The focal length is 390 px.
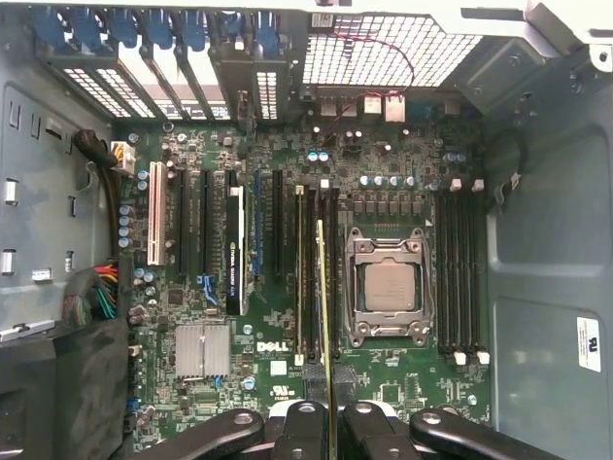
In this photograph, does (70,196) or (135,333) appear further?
(135,333)

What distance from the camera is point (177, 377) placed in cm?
32.0

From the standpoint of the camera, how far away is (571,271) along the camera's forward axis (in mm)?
247

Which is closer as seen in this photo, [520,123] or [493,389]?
[520,123]

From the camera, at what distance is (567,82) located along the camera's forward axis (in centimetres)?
24.0

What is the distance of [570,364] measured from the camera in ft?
0.80

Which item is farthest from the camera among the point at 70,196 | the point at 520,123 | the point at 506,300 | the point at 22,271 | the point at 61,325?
the point at 506,300

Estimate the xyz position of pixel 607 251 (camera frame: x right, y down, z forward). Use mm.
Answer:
(172, 12, 219)

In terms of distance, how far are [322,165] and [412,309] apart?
0.15m

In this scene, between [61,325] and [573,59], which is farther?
[61,325]

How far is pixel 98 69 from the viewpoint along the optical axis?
241 mm

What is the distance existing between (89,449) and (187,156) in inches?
9.02

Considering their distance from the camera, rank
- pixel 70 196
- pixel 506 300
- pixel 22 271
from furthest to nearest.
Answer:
1. pixel 506 300
2. pixel 70 196
3. pixel 22 271

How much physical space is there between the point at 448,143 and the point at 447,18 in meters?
0.15

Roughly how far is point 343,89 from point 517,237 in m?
0.18

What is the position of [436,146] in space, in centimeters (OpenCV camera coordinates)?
(11.8, -7.6, 35.0)

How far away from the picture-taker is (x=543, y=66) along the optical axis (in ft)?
0.75

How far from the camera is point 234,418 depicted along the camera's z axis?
0.11 m

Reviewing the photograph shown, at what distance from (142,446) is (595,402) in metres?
0.33

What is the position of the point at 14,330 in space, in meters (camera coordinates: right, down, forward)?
(-0.159, 0.054, 0.204)

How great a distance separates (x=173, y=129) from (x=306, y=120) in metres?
0.12

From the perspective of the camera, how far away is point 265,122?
0.34 metres

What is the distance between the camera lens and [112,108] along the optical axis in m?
0.30
